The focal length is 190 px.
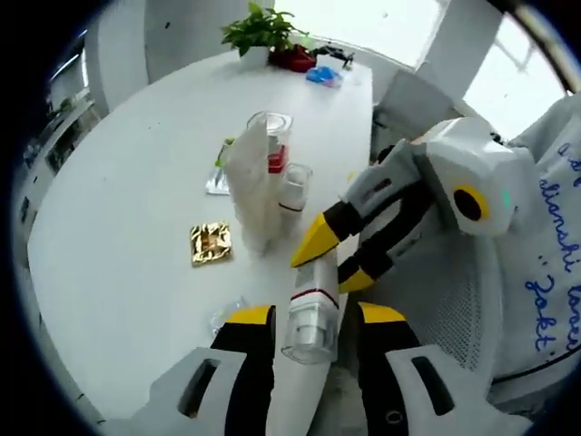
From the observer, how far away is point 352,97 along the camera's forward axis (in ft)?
2.05

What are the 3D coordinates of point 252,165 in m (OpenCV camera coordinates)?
(-0.038, -0.040, 0.123)

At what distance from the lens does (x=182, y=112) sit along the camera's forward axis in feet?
1.34

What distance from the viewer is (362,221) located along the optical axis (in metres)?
0.14

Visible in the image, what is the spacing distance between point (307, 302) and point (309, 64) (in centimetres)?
96.4

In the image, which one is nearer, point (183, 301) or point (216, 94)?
point (183, 301)

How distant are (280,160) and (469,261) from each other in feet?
0.78

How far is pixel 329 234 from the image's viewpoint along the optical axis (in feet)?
0.45

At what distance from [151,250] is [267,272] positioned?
0.19 meters

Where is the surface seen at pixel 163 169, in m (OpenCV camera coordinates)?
(-0.294, -0.111, 0.296)

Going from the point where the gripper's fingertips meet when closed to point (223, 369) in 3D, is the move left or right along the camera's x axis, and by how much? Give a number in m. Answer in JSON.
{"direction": "left", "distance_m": 0.025}

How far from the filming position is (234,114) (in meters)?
0.42

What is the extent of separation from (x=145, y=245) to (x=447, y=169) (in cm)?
36.8

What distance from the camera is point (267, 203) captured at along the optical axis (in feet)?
0.58

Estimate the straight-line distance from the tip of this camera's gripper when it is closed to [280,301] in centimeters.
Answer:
12.2

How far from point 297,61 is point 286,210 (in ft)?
2.84

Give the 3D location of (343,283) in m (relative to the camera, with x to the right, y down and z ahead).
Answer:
(0.029, 0.049, 0.153)

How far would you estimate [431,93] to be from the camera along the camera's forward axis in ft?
2.88

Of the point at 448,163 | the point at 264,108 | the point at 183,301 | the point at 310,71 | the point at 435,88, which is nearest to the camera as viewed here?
the point at 448,163

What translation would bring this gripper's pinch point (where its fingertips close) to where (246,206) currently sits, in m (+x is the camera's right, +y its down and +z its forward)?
(-0.045, -0.064, 0.017)

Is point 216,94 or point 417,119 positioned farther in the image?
point 417,119

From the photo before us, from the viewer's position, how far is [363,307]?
0.10 metres

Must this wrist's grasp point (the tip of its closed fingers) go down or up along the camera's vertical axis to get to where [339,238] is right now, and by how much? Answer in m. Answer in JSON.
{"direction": "up", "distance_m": 0.040}

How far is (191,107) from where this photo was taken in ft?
1.39

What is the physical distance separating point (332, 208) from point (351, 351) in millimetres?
195

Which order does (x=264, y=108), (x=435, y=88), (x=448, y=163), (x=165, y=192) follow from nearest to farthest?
(x=448, y=163) → (x=165, y=192) → (x=264, y=108) → (x=435, y=88)

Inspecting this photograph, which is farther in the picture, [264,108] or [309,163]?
[264,108]
